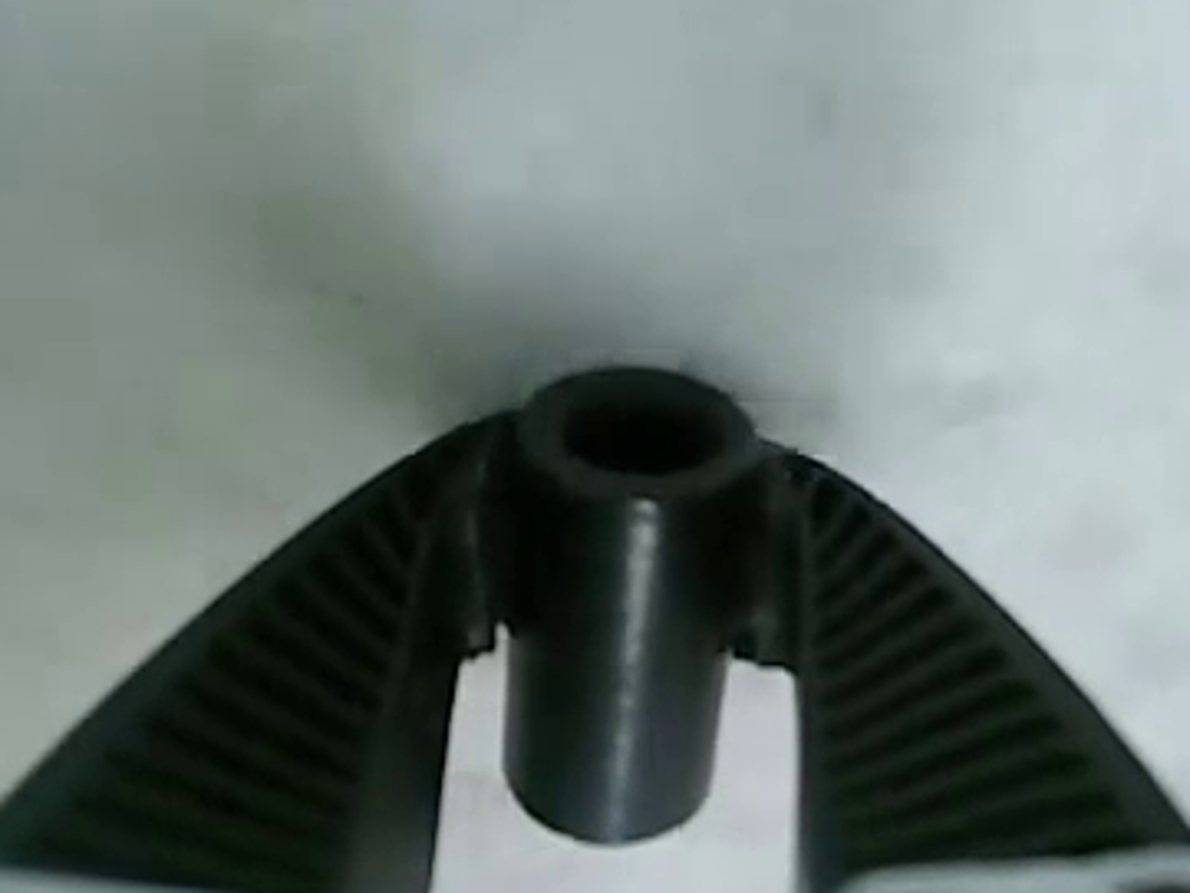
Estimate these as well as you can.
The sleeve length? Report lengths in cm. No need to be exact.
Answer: 4 cm
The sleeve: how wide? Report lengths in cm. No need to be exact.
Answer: 2 cm
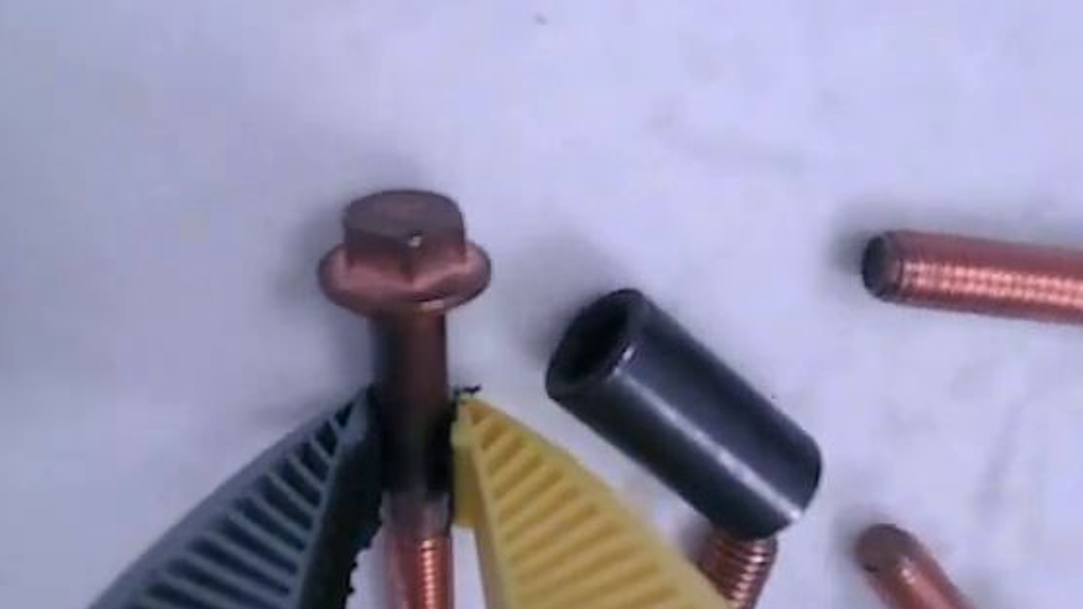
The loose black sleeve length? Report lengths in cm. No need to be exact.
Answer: 4 cm
